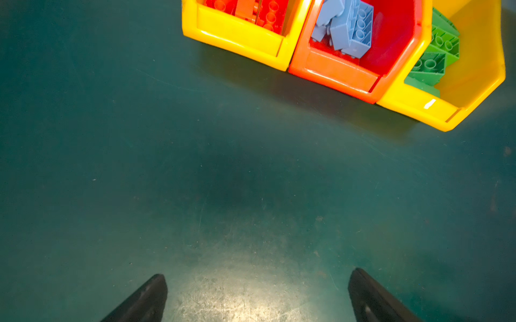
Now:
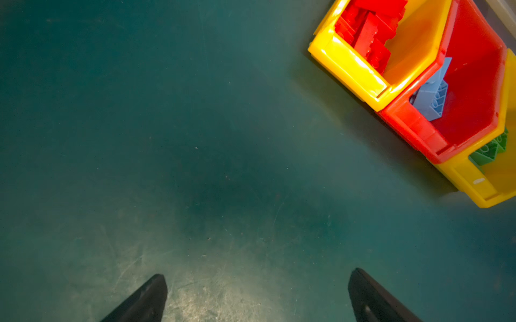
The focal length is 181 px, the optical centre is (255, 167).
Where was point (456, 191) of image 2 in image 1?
[417, 122]
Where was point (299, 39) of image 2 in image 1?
hidden
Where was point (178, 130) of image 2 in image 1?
[70, 169]
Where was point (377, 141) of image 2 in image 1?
[305, 101]
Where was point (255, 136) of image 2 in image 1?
[157, 146]
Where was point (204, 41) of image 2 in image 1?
[73, 69]
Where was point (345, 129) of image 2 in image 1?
[262, 101]
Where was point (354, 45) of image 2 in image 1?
[237, 8]
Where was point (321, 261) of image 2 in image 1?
[264, 246]
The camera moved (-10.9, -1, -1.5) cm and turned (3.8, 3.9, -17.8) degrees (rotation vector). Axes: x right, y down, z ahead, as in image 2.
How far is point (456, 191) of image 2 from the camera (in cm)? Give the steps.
Match in image 1: (417, 122)
Lens distortion: small
Without the rotation = (417, 122) rotated by (-3.8, -3.9, 17.8) degrees = (399, 183)
Parallax in x = 399 − 456 = -57 px
Pixels from centre = 399 − 255 = 144 px
Depth = (focal length × move right − pixels from centre × move ahead) ÷ parallax = (181 × (-10.9) − 144 × (-1.5)) ÷ (-57) = (-1972.9 − (-216)) ÷ (-57) = -1756.9 ÷ (-57) = 30.8 cm
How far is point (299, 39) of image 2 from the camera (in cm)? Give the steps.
Match in image 1: hidden, so can't triangulate
Estimated depth ≈ 24.1 cm
